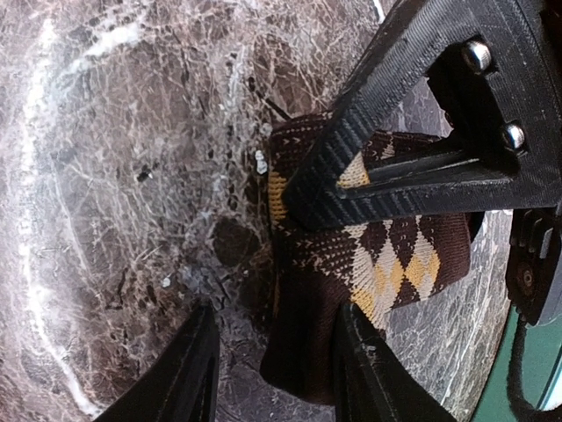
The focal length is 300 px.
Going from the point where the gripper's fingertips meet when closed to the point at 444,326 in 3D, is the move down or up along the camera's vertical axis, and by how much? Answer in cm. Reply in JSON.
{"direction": "down", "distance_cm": 5.1}

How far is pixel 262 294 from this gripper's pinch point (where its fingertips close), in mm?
28

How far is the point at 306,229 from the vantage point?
88mm

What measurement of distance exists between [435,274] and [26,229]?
173 millimetres

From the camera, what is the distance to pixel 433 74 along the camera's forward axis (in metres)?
0.076

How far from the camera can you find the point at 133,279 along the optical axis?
0.284ft

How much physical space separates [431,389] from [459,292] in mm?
83

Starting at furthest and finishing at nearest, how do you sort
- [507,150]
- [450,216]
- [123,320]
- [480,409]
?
[480,409] > [450,216] > [123,320] > [507,150]

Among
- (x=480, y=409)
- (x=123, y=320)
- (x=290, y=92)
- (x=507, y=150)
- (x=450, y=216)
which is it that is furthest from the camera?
(x=480, y=409)

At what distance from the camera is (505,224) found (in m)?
0.220

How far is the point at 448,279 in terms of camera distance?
0.141 meters

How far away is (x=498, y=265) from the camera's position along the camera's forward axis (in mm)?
220

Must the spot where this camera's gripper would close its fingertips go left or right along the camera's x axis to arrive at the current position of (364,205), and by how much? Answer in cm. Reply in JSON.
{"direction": "right", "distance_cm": 2.4}

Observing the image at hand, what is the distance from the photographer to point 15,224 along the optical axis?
68 mm

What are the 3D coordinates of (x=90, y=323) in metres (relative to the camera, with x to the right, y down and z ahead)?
(-0.058, 0.036, 0.080)

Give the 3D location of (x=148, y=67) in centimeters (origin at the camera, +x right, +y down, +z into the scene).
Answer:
(-3.9, -4.6, 8.2)

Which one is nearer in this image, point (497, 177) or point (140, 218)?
point (497, 177)

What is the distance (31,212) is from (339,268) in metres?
0.094

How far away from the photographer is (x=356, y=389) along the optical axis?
5.4cm

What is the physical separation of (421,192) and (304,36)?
78 mm

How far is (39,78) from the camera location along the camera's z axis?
2.60 inches

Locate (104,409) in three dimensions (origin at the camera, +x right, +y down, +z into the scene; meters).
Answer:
(-0.062, 0.073, 0.082)

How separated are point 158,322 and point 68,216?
1.77 inches

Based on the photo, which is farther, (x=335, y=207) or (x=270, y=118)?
(x=270, y=118)

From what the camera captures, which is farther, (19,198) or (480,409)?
(480,409)

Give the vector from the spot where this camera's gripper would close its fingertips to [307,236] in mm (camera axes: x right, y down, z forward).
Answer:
(9, -23, 7)

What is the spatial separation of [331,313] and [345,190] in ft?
0.117
